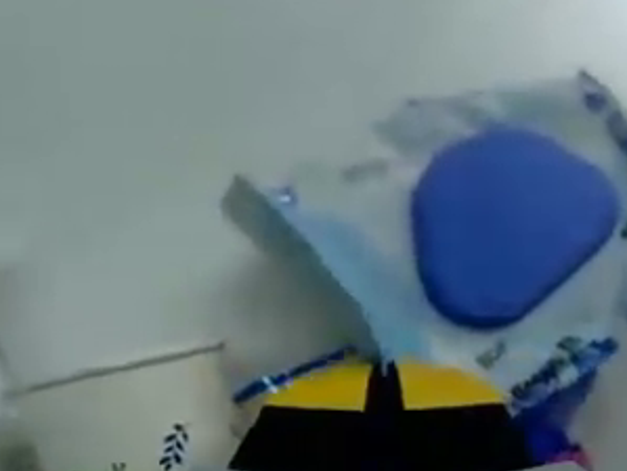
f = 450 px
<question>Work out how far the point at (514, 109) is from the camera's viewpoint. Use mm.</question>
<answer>189 mm.</answer>
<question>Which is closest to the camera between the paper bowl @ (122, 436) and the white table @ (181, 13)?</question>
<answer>The paper bowl.</answer>
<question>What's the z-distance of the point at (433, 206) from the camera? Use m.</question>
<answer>0.152 m.</answer>
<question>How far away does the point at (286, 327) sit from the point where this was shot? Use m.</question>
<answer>0.178 m.</answer>
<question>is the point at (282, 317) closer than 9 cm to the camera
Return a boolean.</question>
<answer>False</answer>
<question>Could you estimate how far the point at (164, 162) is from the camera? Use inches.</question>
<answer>7.6 in.</answer>
